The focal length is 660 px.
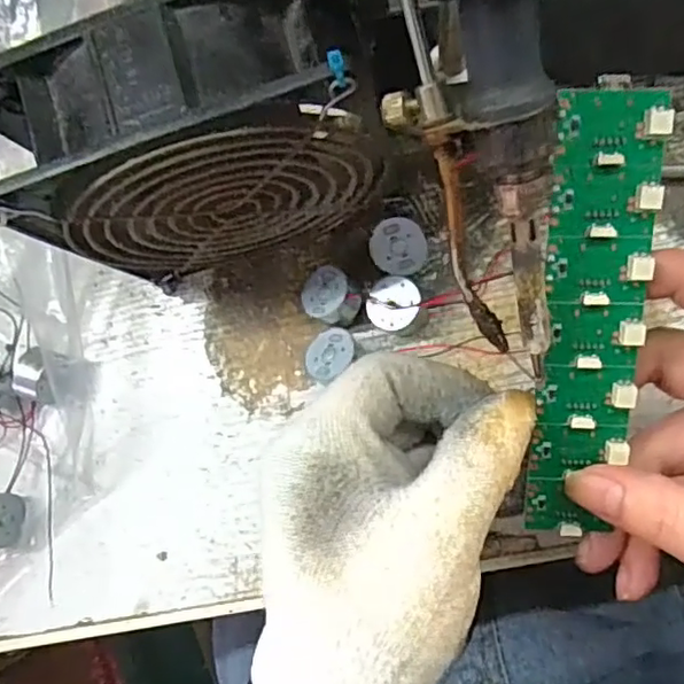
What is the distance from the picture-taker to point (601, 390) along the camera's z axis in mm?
206

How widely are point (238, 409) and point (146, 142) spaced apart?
14.0 centimetres

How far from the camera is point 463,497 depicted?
0.593ft

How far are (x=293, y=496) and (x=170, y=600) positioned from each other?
141mm

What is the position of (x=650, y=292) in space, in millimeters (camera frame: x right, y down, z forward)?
(94, -15, 199)

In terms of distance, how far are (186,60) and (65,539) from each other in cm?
21.9

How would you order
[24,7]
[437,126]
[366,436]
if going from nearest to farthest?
[437,126]
[366,436]
[24,7]

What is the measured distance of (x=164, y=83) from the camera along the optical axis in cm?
19.0

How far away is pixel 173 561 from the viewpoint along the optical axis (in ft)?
0.975

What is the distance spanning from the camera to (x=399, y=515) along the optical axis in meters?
0.185

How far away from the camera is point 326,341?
282mm

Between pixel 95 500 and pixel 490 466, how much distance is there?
200mm

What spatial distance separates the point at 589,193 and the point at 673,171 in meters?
0.105

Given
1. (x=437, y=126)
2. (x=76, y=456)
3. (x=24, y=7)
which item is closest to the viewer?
(x=437, y=126)

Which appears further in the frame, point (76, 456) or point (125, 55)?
point (76, 456)

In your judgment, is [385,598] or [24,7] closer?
[385,598]

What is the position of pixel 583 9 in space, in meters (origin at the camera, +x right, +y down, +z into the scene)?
(0.100, -0.137, 0.281)

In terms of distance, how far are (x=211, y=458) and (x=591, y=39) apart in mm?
244

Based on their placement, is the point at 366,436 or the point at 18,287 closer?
the point at 366,436

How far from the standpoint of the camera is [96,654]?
25.42 inches

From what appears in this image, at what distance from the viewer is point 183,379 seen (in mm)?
307

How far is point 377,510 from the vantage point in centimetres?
18.8

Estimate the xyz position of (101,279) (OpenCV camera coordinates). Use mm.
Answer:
(-113, -29, 321)
